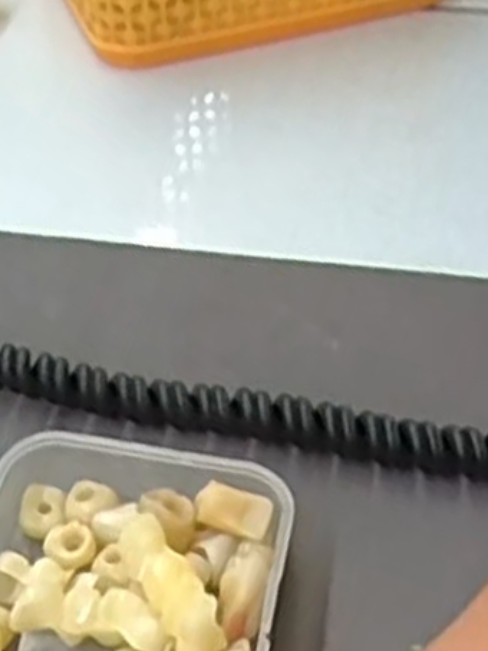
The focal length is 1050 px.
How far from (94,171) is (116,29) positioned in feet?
0.155

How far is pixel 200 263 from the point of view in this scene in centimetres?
26.1

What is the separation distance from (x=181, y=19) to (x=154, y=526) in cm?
18.6

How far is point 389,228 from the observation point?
0.272 metres

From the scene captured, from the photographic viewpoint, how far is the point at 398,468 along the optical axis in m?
0.213

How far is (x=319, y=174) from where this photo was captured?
0.290 metres

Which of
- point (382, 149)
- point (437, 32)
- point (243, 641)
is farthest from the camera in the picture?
point (437, 32)

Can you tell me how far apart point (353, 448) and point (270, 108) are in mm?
130

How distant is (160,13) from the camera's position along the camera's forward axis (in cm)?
31.5

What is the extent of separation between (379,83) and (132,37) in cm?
7.7

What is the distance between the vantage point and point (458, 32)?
0.349 meters

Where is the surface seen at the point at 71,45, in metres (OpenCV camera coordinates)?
(-0.057, -0.093, 0.340)

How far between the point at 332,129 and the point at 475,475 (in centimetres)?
12.8

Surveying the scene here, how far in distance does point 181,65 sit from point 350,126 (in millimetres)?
59

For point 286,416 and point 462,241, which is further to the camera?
point 462,241

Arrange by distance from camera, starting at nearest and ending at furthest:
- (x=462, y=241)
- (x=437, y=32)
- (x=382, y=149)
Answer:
1. (x=462, y=241)
2. (x=382, y=149)
3. (x=437, y=32)

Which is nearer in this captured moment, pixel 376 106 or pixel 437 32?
pixel 376 106

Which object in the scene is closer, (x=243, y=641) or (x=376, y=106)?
(x=243, y=641)

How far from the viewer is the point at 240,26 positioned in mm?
328

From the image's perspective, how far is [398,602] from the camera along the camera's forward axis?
0.196 metres

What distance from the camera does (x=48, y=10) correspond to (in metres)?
0.351

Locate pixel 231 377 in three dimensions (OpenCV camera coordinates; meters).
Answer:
(-0.003, 0.011, 0.231)

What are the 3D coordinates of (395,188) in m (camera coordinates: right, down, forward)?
(0.041, -0.037, 0.286)
